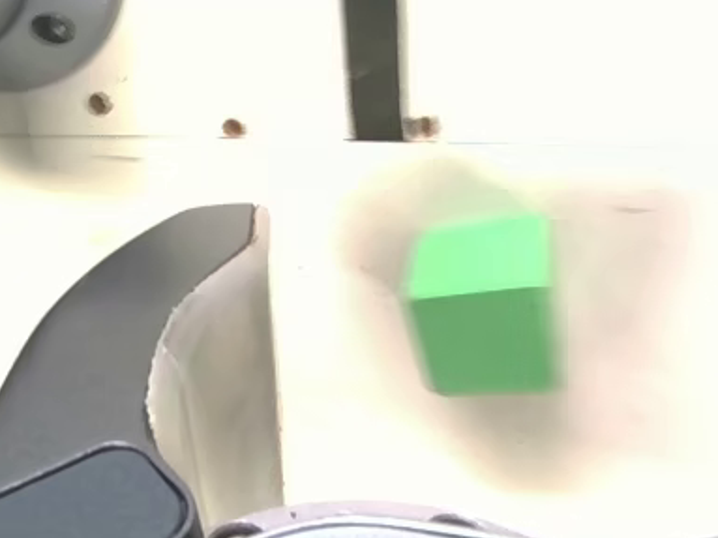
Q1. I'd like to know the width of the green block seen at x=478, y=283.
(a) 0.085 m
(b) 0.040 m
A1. (b) 0.040 m

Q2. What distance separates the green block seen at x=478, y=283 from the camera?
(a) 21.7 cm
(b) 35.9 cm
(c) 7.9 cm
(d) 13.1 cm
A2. (a) 21.7 cm

